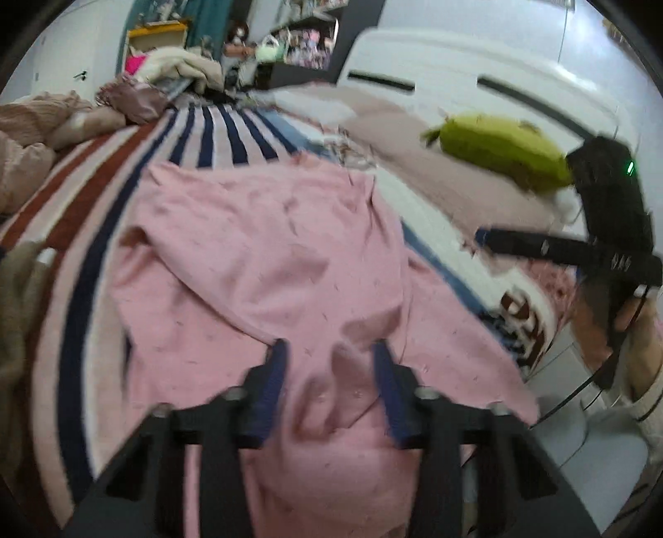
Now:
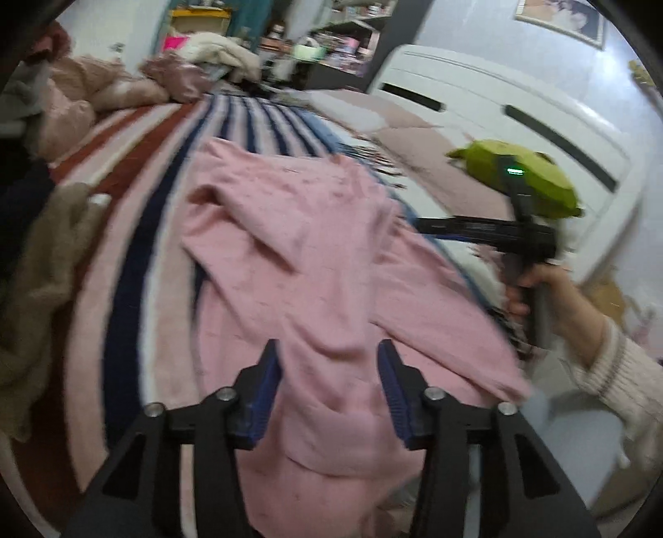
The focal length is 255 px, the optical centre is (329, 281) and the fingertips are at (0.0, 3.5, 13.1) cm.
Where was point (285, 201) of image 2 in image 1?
[223, 225]
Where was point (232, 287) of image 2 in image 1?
[155, 349]
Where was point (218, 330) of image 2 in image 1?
[144, 400]
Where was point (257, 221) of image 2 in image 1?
[181, 261]
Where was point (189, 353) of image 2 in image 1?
[122, 426]
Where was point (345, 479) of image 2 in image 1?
out of view
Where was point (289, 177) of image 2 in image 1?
[233, 194]
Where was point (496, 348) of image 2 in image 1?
[493, 360]
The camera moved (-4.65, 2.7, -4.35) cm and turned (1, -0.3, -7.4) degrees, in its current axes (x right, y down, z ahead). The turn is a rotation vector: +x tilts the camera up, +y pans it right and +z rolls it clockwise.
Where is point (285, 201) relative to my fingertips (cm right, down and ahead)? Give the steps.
In image 1: (223, 225)
Lens distortion: too large to triangulate
Depth ~ 28.3 cm
Right of the camera ~ -5.1 cm
Down from the camera ~ -9.2 cm
Offset = (right, down, depth) - fingertips = (-5.1, -9.2, 28.3) - (0.0, 3.5, 13.1) = (-5.1, -12.7, 15.2) cm
Would closing now pinch that exact spot? no
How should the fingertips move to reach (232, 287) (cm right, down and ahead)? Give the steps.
In image 1: (155, 349)
Lens distortion: too large to triangulate
Depth ~ 17.6 cm
Right of the camera ~ -7.0 cm
Down from the camera ~ 0.5 cm
Offset = (right, down, depth) - fingertips = (-7.0, 0.5, 17.6) - (0.0, 3.5, 13.1) = (-7.0, -3.0, 4.5) cm
Would closing now pinch that exact spot? no
